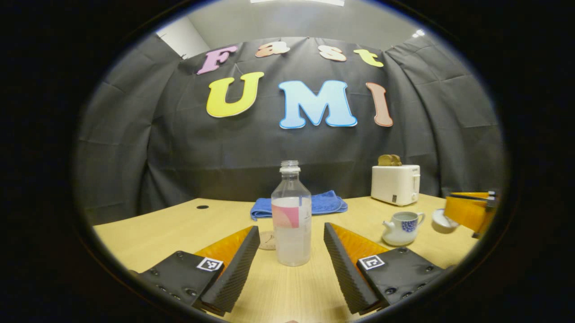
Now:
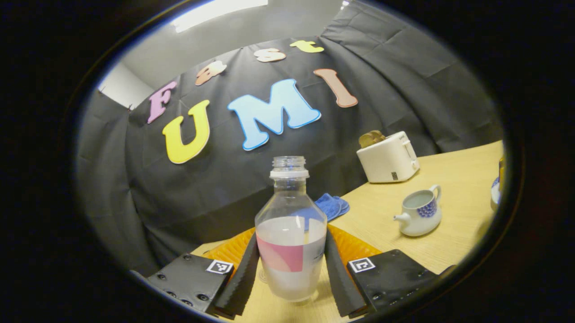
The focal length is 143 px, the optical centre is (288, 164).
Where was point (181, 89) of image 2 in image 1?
[239, 55]
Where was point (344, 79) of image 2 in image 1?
[389, 100]
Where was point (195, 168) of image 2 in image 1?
[228, 125]
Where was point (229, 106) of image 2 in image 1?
[280, 85]
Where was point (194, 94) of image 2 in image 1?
[251, 63]
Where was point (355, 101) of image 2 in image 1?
[390, 123]
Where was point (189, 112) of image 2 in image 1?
[242, 77]
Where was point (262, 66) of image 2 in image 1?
[322, 61]
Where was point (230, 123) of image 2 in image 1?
[276, 99]
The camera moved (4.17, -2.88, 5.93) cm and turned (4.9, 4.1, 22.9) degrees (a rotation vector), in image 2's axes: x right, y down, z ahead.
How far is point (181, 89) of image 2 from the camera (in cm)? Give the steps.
Match in image 1: (239, 55)
Lens distortion: too large to triangulate
Estimated depth ≈ 64.9 cm
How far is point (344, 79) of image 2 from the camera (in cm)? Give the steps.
Match in image 1: (389, 100)
Lens distortion: too large to triangulate
Estimated depth ≈ 67.3 cm
